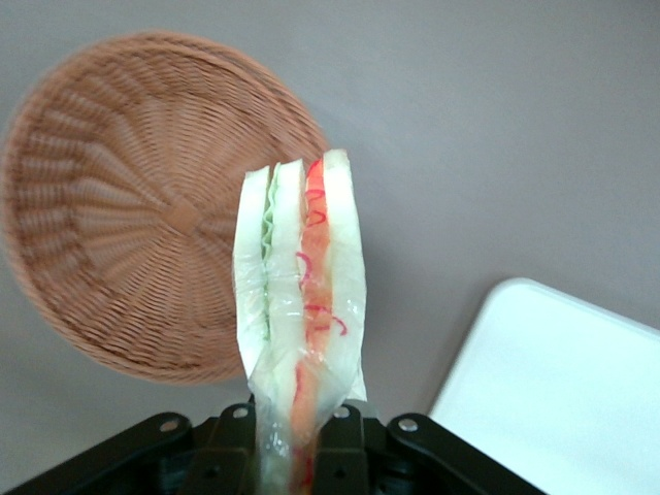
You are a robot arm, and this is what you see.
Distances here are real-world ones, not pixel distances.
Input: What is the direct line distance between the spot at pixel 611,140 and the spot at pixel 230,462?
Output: approximately 16.5 inches
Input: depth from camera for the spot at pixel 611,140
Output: approximately 14.4 inches
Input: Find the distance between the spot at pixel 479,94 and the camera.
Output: approximately 14.2 inches
